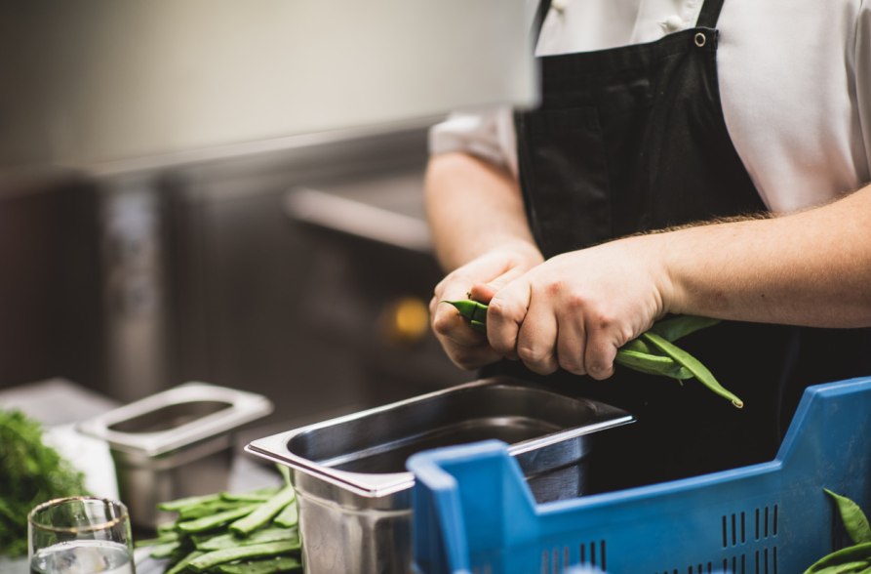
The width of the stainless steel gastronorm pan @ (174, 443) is 97 millimetres.
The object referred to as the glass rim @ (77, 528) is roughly 68 millimetres long.
